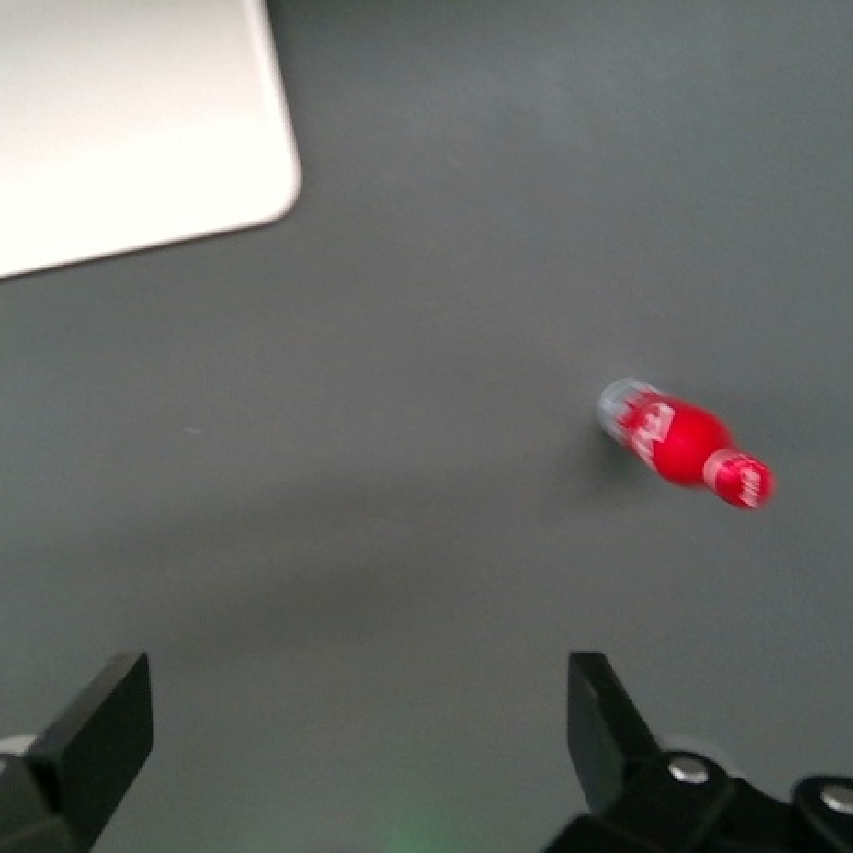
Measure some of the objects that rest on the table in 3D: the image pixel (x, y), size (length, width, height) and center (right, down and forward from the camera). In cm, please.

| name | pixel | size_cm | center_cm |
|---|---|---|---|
| red soda bottle | [682, 442] | [4.3, 4.2, 17.9] | [15.8, 0.4, 47.5] |

